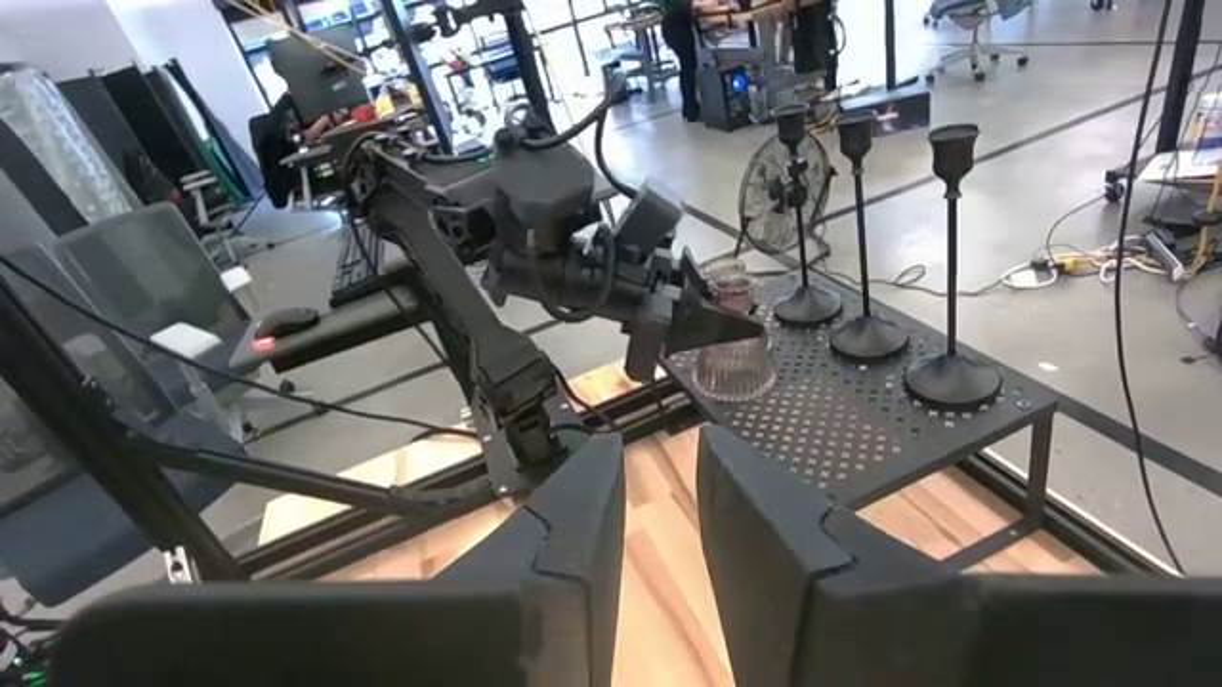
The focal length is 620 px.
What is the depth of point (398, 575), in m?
0.656
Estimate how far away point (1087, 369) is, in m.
1.830
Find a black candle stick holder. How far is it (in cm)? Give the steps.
Location: (951, 382)
Endpoints: (953, 126), (953, 409)
Size in pixels = 409 - 126 = 283 px
Physical size ≈ 20.7 cm
Depth = focal length × physical size / size in pixels = 620 × 20.7 / 283 = 45.3 cm
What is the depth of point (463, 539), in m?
0.678
